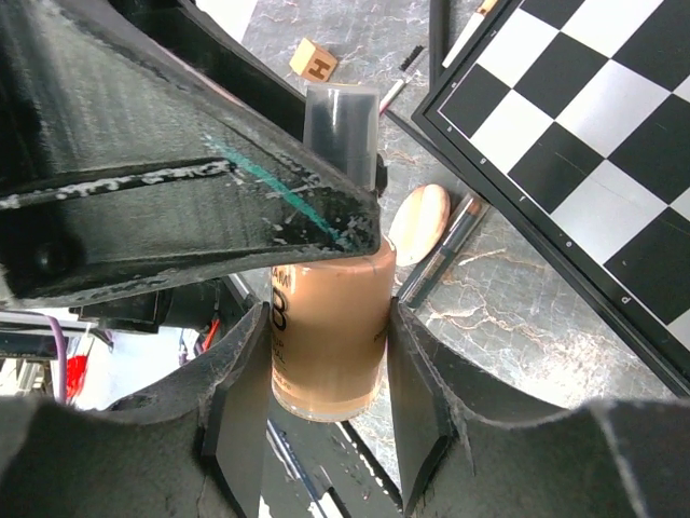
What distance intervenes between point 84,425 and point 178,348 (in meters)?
0.59

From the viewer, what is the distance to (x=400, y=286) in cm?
34.2

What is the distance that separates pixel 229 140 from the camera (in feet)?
0.31

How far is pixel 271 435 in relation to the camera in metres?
0.41

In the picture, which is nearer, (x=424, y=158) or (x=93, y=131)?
(x=93, y=131)

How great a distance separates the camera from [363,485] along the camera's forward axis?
33.1cm

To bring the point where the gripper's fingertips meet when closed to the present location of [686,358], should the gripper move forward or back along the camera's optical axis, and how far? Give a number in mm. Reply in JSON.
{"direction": "forward", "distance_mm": 32}

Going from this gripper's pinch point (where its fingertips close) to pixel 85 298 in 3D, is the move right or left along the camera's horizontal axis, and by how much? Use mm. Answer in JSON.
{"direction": "left", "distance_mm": 53}

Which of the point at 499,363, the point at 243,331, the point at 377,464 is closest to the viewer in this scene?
the point at 243,331

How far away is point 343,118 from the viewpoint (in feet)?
0.37

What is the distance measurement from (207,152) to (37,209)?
4.0cm

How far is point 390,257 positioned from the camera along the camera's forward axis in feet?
0.41

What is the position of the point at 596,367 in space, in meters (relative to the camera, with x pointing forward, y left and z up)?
(0.237, -0.128, -0.055)

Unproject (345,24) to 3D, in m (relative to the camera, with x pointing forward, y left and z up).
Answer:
(0.454, 0.000, 0.229)

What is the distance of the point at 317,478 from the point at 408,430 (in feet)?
1.00

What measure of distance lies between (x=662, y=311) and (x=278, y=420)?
31.4cm

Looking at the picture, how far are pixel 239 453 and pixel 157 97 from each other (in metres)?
0.07

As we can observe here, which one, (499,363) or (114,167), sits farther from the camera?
(499,363)

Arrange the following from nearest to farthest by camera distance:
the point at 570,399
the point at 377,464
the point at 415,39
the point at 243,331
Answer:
the point at 243,331 → the point at 570,399 → the point at 377,464 → the point at 415,39

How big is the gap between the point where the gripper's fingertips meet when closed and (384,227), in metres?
0.22

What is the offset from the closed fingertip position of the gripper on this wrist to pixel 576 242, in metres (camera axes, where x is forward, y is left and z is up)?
(0.070, -0.113, 0.025)

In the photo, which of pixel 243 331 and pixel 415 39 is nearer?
pixel 243 331

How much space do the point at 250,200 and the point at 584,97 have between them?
7.88 inches

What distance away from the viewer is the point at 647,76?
0.689ft

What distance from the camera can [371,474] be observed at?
1.074 ft

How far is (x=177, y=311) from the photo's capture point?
0.48 meters

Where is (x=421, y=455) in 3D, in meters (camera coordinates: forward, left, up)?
(0.080, -0.013, -0.034)
